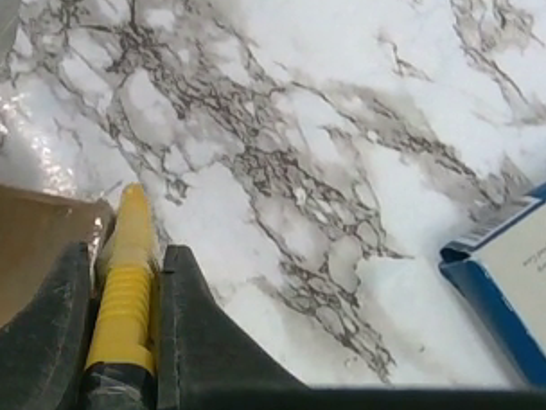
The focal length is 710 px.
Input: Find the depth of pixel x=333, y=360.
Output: 32.5 centimeters
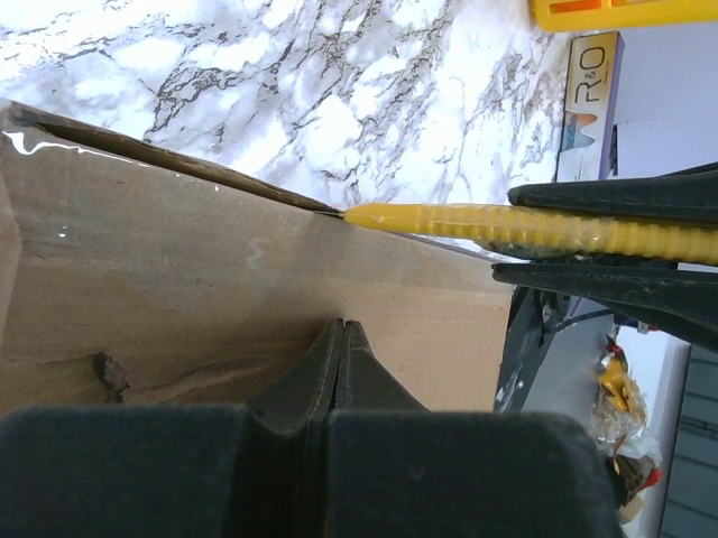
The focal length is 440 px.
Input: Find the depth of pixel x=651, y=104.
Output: 67.7 centimeters
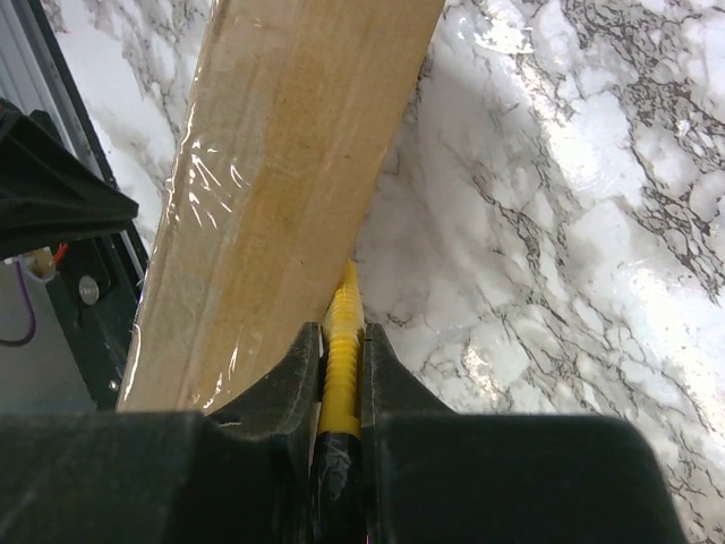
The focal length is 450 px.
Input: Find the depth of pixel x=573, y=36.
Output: 24.2 centimeters
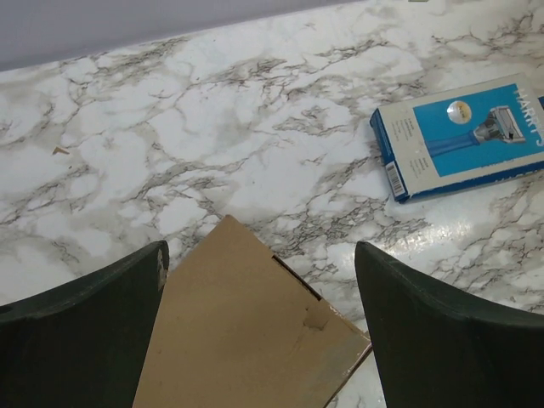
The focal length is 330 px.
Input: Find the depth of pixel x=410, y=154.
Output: 37.7 centimeters
